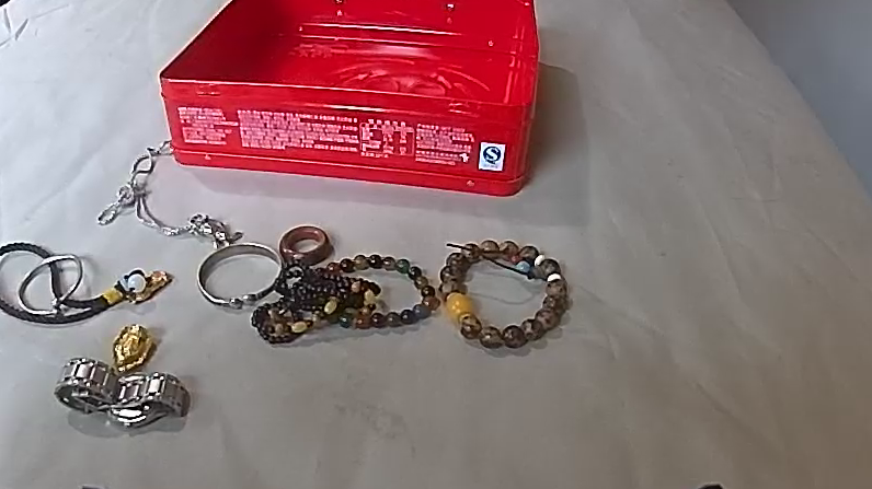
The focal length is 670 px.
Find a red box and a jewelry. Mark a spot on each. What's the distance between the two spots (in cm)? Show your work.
Red box: pixel (457, 118), depth ≈ 39.1 cm
Jewelry: pixel (518, 257), depth ≈ 37.7 cm
Gap across the image ≈ 9.1 cm
Depth gap = 39.1 - 37.7 = 1.4 cm
Total distance = √(gap across the image² + depth gap²) = √(9.1² + 1.4²) = 9.2 cm
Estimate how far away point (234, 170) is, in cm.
44.0
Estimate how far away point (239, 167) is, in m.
0.440
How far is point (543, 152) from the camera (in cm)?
46.2
